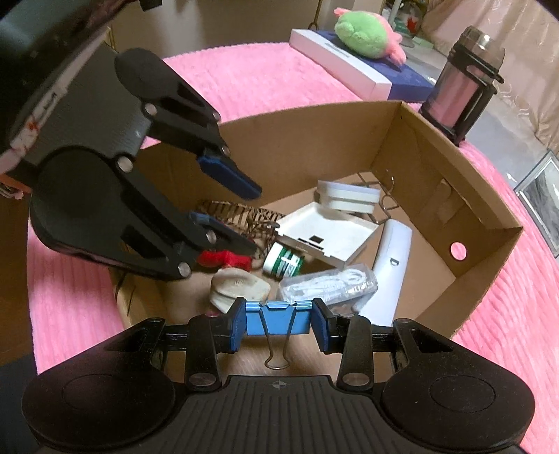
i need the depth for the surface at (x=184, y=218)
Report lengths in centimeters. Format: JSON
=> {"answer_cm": 12.4}
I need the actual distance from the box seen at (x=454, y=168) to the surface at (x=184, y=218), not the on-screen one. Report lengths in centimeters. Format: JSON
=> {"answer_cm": 27.1}
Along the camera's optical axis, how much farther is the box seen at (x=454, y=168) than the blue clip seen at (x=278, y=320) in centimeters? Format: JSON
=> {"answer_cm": 9.4}
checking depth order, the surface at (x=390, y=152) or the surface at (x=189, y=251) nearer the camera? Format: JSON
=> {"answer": "surface at (x=189, y=251)"}
